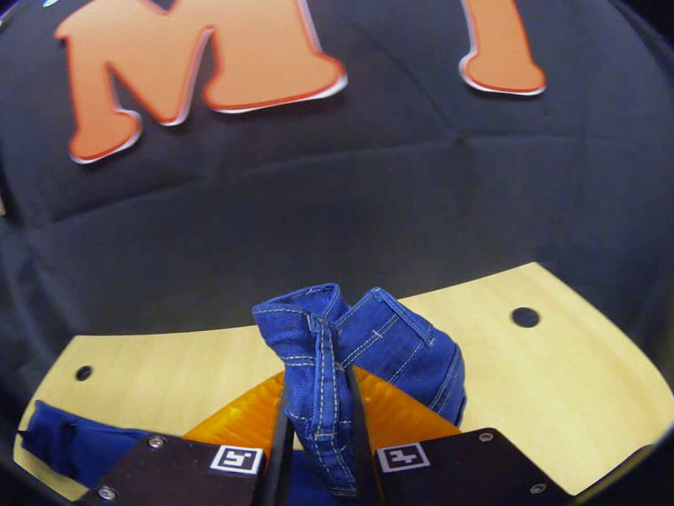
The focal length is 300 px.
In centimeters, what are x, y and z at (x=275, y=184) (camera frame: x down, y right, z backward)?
(-9.9, -7.8, -35.2)

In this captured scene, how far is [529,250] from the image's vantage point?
20.61 inches

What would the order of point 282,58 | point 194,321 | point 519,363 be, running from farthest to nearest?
1. point 194,321
2. point 519,363
3. point 282,58

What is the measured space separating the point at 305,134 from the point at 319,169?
54 mm

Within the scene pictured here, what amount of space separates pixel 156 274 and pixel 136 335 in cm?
20.9

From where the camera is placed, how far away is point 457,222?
0.439 m

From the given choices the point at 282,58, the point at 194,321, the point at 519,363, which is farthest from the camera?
the point at 194,321

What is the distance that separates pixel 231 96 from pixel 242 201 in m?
0.155

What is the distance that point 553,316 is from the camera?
0.383m

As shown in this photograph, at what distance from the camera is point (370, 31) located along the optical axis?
0.237m

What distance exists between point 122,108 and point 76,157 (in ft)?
0.368

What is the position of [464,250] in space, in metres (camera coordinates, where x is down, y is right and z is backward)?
(-0.004, 0.229, -0.481)

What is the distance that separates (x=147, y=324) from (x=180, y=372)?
5.92 inches

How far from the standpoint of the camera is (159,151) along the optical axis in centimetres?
28.4

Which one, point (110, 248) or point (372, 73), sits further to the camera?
point (110, 248)

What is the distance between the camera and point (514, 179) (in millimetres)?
405

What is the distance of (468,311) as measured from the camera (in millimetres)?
450

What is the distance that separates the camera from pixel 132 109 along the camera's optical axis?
245mm

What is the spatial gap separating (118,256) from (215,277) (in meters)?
0.172

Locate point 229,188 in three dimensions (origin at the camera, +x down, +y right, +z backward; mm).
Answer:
(-93, -136, -338)

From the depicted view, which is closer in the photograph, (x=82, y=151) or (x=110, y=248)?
(x=82, y=151)

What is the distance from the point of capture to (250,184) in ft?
1.126
